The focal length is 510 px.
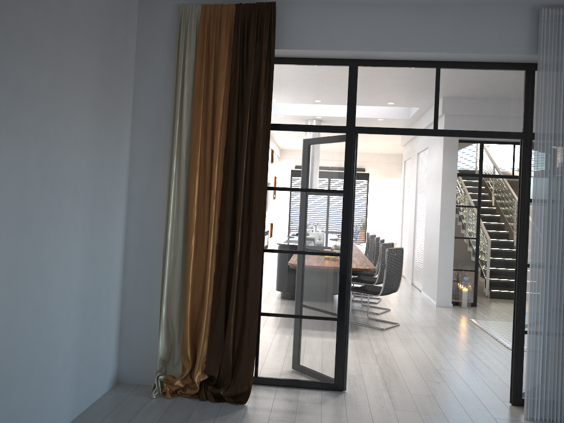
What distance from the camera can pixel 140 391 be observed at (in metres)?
3.93

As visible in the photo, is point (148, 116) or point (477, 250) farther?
point (477, 250)

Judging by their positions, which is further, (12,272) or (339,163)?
(339,163)

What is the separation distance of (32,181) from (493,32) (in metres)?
3.37

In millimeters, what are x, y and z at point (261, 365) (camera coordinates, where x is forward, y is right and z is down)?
(4210, -167, 1262)

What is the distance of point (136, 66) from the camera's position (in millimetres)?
4061

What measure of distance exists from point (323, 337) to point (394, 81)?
7.10 feet

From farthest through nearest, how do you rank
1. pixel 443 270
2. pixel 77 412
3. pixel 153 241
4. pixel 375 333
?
pixel 443 270, pixel 375 333, pixel 153 241, pixel 77 412

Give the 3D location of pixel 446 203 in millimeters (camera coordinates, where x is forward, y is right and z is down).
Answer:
(8163, 2632, -135)

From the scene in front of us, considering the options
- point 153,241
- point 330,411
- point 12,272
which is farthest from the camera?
point 153,241

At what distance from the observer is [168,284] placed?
3958 millimetres

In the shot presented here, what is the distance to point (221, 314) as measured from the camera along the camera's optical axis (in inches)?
153

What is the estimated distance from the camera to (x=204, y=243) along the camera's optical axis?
393 centimetres

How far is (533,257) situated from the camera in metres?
3.77

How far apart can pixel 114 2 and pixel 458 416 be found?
12.8ft

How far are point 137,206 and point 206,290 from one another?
0.89 meters

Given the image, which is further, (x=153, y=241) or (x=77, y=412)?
(x=153, y=241)

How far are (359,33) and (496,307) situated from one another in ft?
19.9

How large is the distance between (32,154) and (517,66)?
11.7ft

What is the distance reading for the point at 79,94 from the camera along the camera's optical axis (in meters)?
3.20

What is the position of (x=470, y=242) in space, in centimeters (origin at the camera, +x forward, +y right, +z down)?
(832, 308, 50)

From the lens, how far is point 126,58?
390 cm

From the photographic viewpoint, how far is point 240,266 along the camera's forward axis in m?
3.87
